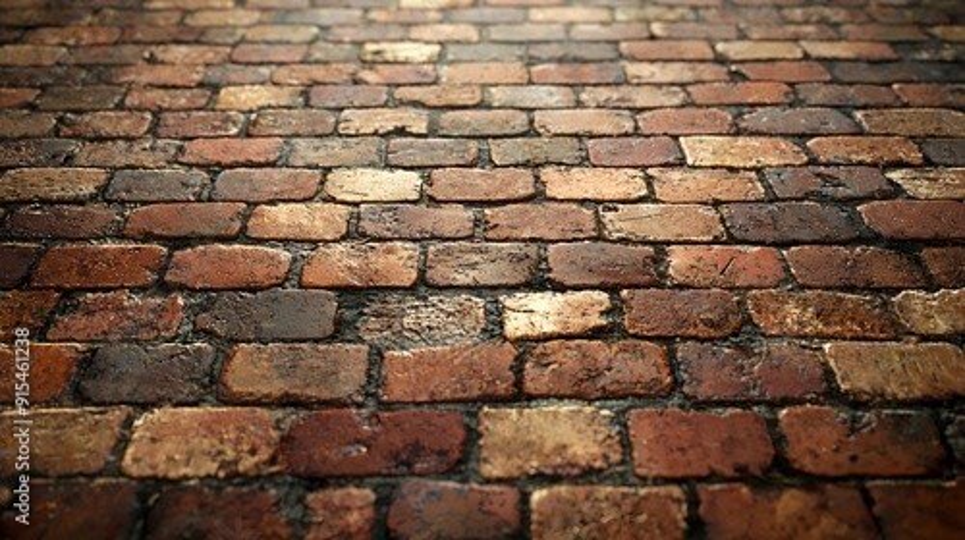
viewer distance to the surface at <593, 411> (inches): 32.6
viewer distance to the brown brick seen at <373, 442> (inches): 31.6
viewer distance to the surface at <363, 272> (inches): 38.6
